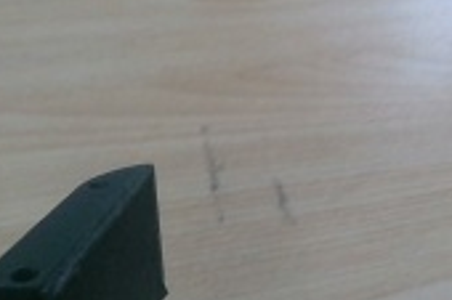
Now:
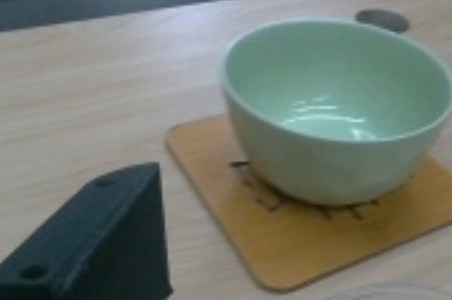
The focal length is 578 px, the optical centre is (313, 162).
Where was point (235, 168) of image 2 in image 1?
out of view
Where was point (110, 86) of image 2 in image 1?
out of view
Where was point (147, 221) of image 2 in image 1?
on the gripper
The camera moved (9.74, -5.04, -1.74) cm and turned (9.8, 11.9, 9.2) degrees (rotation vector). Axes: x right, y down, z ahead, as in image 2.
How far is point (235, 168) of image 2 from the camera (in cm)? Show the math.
In image 1: out of view, so can't triangulate
Depth by eye ≈ 32.9 cm
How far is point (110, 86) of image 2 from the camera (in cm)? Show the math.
In image 1: out of view, so can't triangulate
Depth by eye ≈ 38.2 cm
